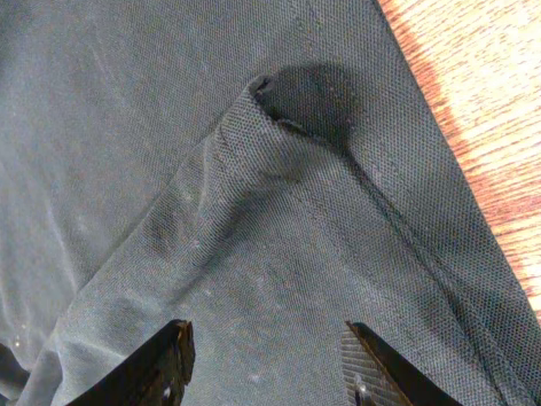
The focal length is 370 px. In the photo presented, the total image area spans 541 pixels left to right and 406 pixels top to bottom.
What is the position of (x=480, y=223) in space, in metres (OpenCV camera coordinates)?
(0.056, 0.005, 0.099)

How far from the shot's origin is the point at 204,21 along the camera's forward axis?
12.4cm

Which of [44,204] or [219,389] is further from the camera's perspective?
[44,204]

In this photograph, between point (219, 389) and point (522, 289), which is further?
point (219, 389)

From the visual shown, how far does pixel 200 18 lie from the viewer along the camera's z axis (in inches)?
4.88

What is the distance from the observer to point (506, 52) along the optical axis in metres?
0.09

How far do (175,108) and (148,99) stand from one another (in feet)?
0.05

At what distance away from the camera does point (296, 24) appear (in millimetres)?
110

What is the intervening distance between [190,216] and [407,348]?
0.284 ft

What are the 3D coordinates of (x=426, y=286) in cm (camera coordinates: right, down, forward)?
(4.5, 2.4, 10.7)

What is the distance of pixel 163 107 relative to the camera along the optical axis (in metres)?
0.14

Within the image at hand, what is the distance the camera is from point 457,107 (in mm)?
97

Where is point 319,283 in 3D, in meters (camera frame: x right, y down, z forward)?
(0.016, 0.027, 0.124)

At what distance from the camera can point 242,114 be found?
116 millimetres

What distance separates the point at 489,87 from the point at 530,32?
0.01 m

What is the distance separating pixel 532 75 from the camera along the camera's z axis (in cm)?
8.8

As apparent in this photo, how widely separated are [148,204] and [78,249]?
0.200 ft

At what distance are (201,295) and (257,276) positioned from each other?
32 mm

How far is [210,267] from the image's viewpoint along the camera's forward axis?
147mm

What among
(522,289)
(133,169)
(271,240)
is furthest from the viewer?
(133,169)

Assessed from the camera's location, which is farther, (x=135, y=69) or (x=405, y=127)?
(x=135, y=69)

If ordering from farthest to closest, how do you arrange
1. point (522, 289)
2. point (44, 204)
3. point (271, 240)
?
1. point (44, 204)
2. point (271, 240)
3. point (522, 289)
